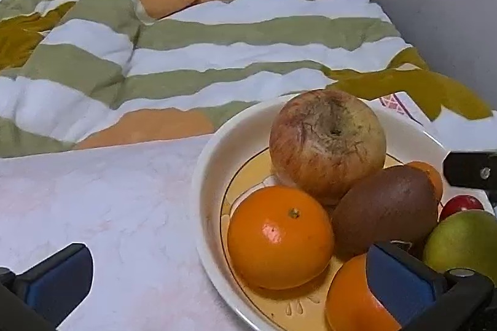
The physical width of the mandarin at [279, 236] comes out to 5.7 centimetres.
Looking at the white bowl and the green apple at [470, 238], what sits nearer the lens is the green apple.
